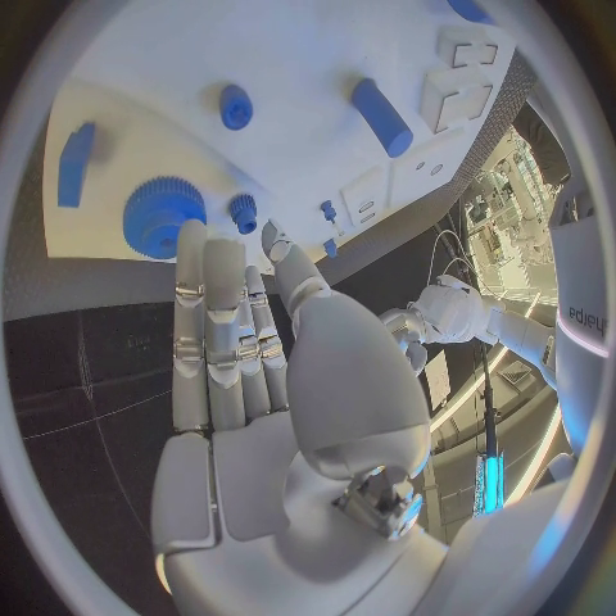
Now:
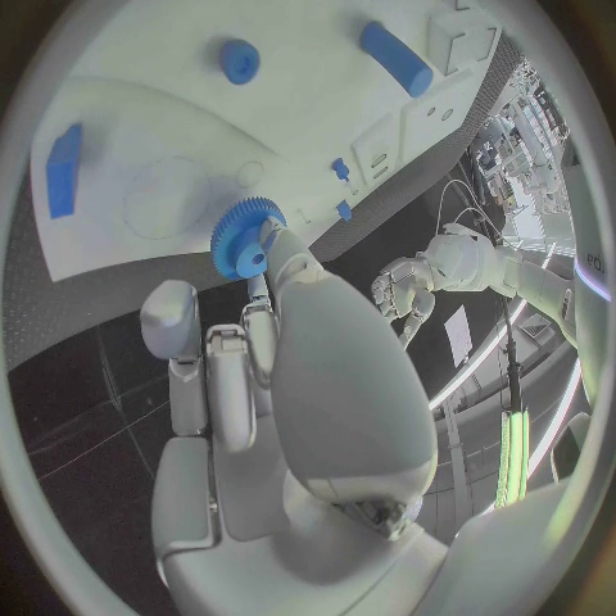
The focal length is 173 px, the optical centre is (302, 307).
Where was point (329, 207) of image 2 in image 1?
[316, 243]
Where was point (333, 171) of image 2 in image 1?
[321, 211]
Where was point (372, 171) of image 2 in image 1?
[360, 215]
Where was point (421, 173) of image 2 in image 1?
[409, 222]
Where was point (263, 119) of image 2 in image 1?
[258, 159]
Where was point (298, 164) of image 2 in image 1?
[287, 202]
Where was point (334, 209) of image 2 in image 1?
[321, 246]
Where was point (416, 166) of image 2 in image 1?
[404, 214]
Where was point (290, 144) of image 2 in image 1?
[281, 183]
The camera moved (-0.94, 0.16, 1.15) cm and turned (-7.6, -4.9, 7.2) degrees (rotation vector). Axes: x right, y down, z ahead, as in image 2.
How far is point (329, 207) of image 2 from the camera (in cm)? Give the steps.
Same point in image 1: (316, 243)
Lens distortion: too large to triangulate
Estimated depth ≈ 26.2 cm
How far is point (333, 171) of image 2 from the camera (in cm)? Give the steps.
Same point in image 1: (321, 211)
Lens distortion: too large to triangulate
Estimated depth ≈ 17.7 cm
